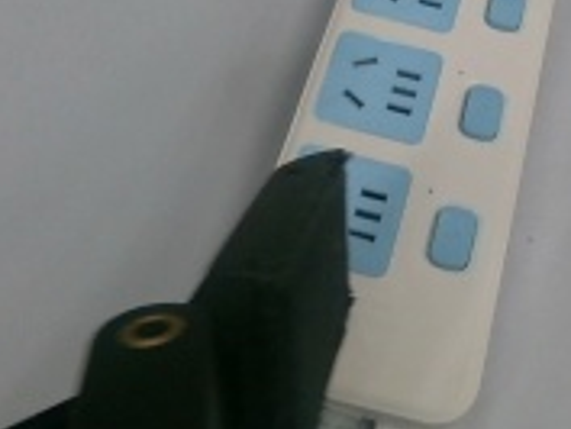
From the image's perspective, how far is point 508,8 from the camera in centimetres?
22.2

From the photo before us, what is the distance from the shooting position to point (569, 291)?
0.217m

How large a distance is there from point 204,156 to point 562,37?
139 millimetres

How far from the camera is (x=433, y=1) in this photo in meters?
0.226

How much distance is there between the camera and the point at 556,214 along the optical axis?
0.226 meters

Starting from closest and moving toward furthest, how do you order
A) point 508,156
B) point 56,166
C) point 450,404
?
1. point 450,404
2. point 508,156
3. point 56,166

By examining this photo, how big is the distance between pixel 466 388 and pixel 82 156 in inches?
5.72

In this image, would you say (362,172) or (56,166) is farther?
(56,166)

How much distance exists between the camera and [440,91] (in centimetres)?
21.4

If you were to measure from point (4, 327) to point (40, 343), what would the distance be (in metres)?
0.012

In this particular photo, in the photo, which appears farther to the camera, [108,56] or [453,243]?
[108,56]

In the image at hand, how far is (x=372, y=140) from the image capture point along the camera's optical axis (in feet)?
0.689

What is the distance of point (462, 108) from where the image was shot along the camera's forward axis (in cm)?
21.1

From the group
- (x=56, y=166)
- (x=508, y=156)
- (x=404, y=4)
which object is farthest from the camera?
(x=56, y=166)

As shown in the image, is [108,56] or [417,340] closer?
[417,340]

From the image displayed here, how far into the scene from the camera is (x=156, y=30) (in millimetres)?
263

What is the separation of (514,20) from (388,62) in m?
0.046

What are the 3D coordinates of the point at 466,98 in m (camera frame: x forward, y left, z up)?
(0.213, -0.056, 0.036)

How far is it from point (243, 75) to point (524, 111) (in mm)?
100

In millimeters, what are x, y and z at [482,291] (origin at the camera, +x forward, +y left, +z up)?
(191, -55, -22)

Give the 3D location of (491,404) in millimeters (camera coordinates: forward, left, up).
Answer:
(208, -62, -58)

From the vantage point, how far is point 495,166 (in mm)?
204
